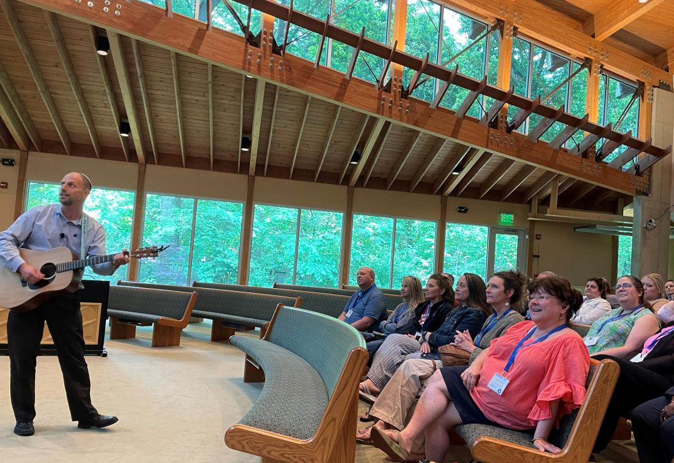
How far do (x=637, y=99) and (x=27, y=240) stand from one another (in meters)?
10.7

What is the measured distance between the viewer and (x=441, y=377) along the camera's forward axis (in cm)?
281

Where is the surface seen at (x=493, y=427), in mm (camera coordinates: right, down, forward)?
(669, 836, 2517)

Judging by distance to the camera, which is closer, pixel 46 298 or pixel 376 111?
pixel 46 298

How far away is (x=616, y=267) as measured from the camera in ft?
47.4

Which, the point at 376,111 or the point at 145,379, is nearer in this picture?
the point at 145,379

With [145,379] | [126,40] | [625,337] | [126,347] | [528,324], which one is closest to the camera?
[528,324]

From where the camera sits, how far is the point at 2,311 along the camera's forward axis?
5251mm

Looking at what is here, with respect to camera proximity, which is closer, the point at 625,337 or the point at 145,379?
the point at 625,337

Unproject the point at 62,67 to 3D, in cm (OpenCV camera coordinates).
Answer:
(-407, -243, 876)

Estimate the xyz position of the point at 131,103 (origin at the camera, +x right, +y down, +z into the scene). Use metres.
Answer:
(-3.18, -1.99, 9.13)

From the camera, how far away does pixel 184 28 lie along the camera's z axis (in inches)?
267

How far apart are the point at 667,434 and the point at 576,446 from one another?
1.75 feet

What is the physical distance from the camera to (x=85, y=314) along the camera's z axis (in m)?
5.50

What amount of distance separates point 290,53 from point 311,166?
4561mm

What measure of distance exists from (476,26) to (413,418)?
27.5 feet

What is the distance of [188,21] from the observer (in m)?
6.83

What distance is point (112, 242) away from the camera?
11439mm

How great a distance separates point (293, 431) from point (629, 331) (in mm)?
2587

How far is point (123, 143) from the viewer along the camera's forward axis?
10623mm

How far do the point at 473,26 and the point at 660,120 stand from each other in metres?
3.97

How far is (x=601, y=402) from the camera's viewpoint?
7.23ft

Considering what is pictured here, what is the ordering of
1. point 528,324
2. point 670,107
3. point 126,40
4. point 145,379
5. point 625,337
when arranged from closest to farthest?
point 528,324
point 625,337
point 145,379
point 126,40
point 670,107
